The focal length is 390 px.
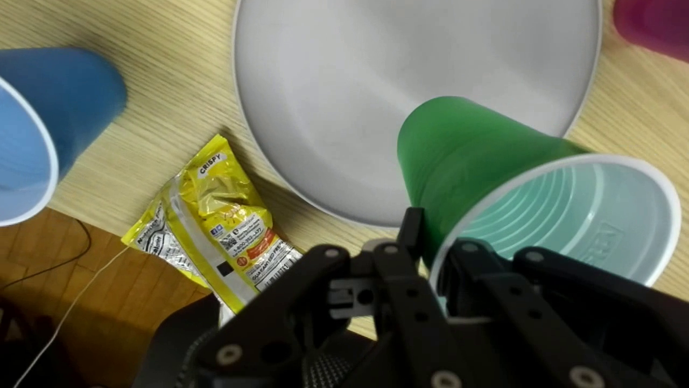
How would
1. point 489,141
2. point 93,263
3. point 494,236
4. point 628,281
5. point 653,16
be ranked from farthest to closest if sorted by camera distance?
point 93,263 → point 653,16 → point 494,236 → point 489,141 → point 628,281

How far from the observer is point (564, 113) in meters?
0.309

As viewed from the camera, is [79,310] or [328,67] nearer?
[328,67]

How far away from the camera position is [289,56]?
0.930 feet

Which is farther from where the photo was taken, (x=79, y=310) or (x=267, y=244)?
(x=79, y=310)

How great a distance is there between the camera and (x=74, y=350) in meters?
1.414

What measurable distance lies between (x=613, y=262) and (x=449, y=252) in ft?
0.248

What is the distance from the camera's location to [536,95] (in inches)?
11.88

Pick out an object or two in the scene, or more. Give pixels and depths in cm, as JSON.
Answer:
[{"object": "green plastic cup", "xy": [457, 145], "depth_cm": 16.0}, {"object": "round grey plate", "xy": [345, 87], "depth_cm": 29.5}]

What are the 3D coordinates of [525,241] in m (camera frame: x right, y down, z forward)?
(0.085, 0.022, 0.187)

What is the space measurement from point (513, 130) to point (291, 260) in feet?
0.630

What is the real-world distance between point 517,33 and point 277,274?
24.6cm

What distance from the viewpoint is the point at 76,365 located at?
4.758ft

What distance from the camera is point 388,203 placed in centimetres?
33.6

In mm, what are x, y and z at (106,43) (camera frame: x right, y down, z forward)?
(-171, -107, 281)

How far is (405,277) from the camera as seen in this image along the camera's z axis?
4.18 inches

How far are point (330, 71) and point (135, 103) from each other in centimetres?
15.1

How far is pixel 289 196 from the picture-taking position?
34.1 centimetres
